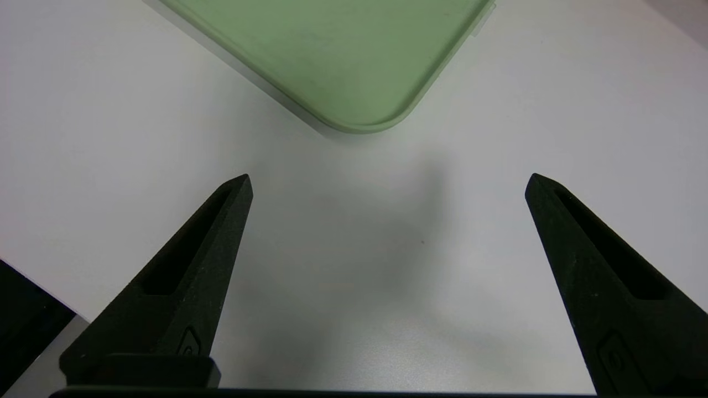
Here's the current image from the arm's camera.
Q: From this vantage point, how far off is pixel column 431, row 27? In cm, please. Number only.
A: 21.7
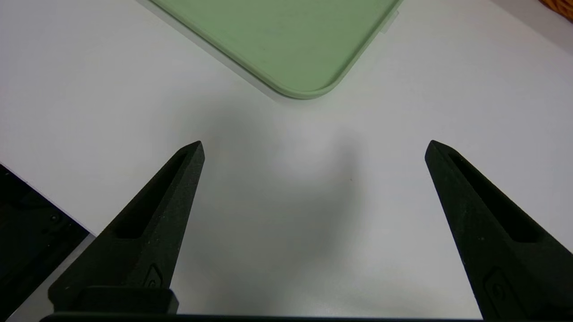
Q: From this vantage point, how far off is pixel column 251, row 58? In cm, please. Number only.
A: 21.5
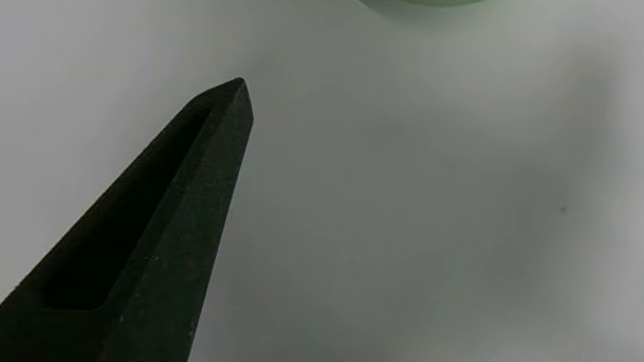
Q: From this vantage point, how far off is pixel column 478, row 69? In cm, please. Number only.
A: 19.2
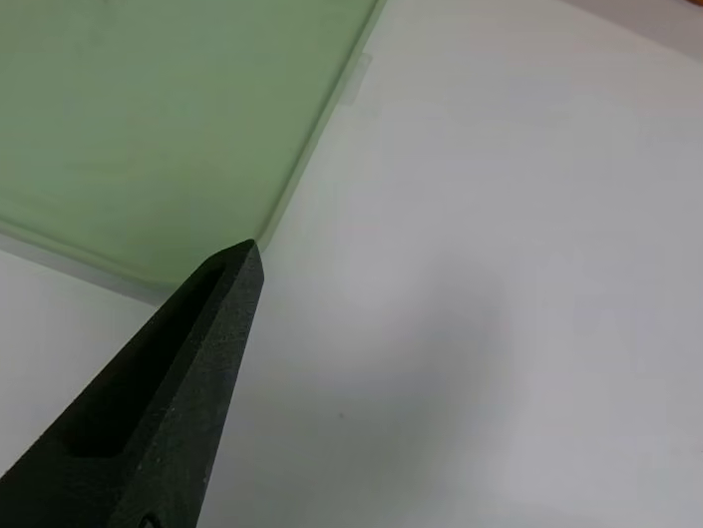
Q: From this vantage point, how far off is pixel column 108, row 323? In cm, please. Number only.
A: 24.1
